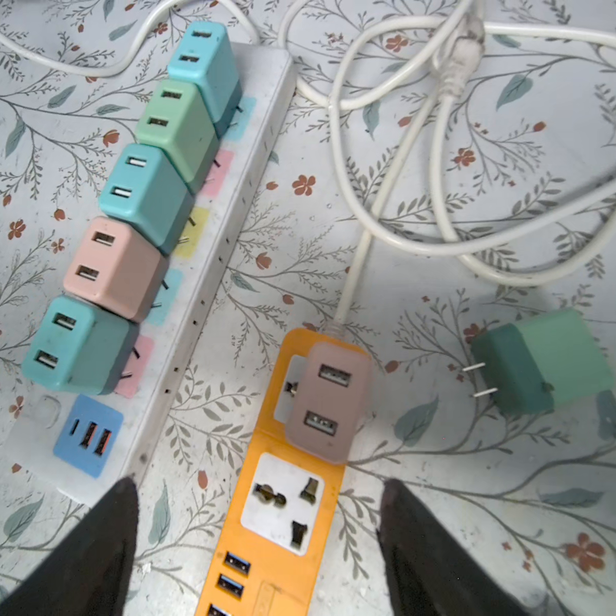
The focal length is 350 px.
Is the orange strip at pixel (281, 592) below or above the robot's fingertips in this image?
below

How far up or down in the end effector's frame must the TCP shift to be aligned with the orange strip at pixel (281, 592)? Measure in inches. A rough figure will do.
4 in down

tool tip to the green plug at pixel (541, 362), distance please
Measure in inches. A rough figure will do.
6 in

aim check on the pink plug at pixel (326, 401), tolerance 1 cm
no

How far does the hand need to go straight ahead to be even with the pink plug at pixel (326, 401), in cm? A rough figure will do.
4 cm

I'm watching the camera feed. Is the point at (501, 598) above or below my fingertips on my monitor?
below

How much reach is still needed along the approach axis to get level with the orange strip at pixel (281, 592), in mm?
25 mm

